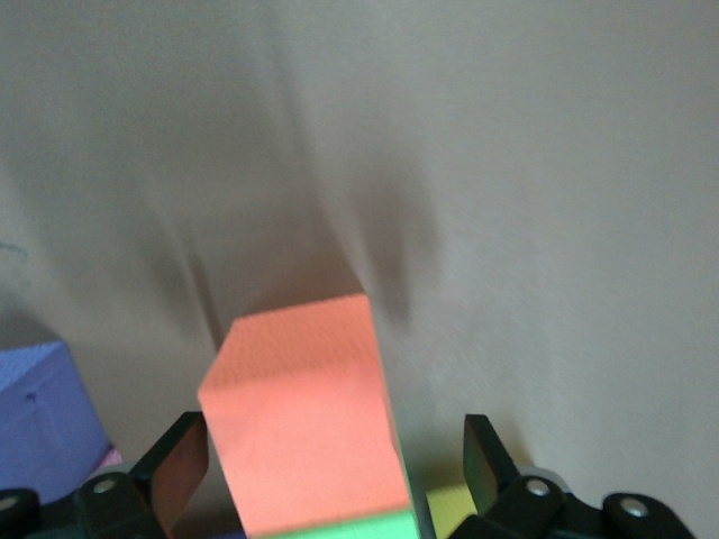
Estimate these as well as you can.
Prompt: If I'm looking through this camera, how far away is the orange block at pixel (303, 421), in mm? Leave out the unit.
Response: 135

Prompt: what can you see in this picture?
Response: some colourful blocks, a grey surface and black gripper fingers

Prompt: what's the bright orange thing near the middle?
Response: a foam-like block

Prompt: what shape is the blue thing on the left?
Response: boxy, with flat sides

